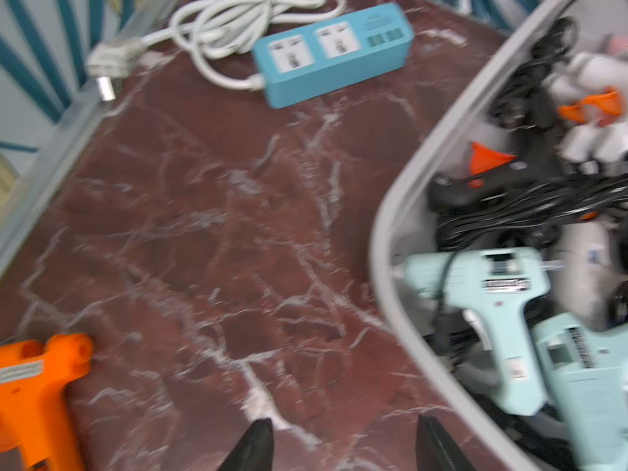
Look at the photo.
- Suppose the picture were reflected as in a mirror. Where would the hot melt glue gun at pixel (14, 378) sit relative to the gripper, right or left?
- right
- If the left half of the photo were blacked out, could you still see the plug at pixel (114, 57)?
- no
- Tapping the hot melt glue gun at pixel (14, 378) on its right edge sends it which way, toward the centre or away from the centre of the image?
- away from the centre
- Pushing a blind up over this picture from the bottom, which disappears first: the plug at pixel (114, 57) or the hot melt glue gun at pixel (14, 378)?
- the hot melt glue gun
